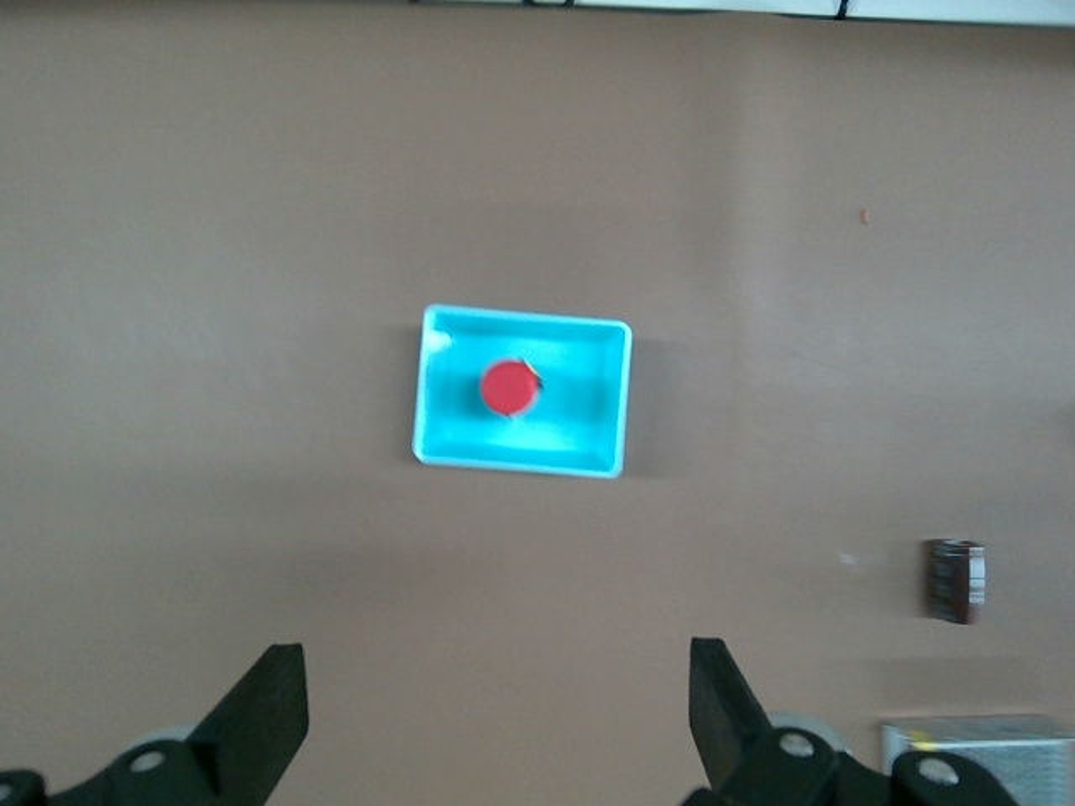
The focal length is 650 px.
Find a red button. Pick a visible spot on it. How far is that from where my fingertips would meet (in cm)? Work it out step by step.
Where the fingertips would meet: at (501, 656), depth ~ 16.4 cm
Red button: at (509, 382), depth ~ 44.4 cm
Ahead = object depth - fingertip depth = 44.4 - 16.4 = 28.0 cm
Right of the fingertips ~ -1.2 cm
Down from the fingertips ~ -8.2 cm
Straight-line distance = sqrt(ahead**2 + right**2 + down**2) = sqrt(28.0**2 + (-1.2)**2 + (-8.2)**2) = 29.2 cm
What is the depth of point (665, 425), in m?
0.522
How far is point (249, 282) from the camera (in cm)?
52.2
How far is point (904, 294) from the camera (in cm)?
51.8
